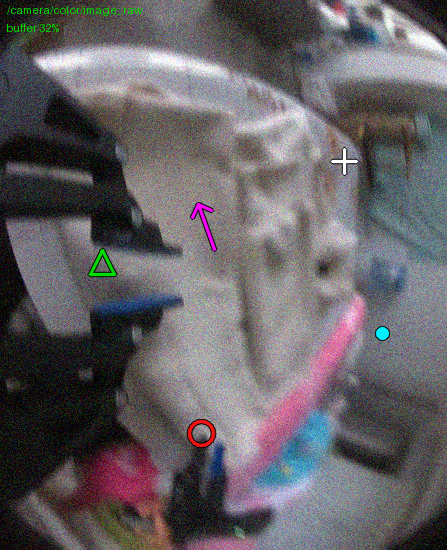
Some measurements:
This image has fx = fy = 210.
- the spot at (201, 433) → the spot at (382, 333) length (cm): 238.2
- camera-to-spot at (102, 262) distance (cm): 12.3
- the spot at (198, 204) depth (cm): 16.1
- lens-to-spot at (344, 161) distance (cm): 42.3
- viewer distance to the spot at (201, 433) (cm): 23.4
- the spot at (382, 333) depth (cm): 181.0
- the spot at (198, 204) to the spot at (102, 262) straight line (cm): 8.5
